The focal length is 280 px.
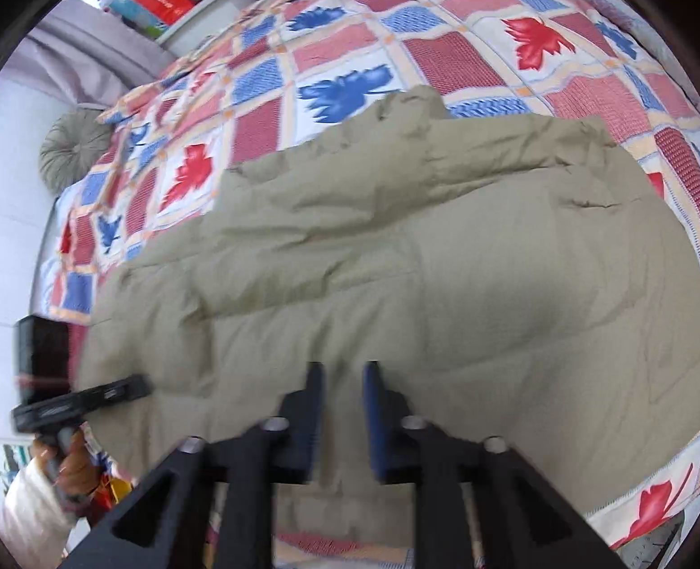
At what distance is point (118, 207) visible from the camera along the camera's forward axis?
0.478m

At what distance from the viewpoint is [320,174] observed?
0.169 m

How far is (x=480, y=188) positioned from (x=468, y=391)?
113mm

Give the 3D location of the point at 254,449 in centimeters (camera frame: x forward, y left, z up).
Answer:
(6.2, 2.6, -4.4)

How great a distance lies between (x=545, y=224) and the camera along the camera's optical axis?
11.2 cm

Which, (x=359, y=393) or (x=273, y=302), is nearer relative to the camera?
(x=359, y=393)

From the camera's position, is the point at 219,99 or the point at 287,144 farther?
the point at 219,99

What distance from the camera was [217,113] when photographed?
0.389m

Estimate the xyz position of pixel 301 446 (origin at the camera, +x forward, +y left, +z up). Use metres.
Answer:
(0.068, 0.014, -0.046)

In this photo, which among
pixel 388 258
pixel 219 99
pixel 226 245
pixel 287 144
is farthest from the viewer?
pixel 219 99

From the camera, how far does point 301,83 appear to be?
1.122 ft

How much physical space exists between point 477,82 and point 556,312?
28.3 centimetres

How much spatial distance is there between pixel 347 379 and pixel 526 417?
3.50 inches

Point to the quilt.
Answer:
[340, 53]

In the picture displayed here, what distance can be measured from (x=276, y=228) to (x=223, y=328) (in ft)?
0.250

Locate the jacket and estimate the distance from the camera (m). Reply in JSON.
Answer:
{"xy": [439, 264], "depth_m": 0.134}

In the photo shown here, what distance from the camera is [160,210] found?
39.6cm

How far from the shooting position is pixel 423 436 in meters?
0.069

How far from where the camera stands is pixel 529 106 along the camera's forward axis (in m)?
0.197
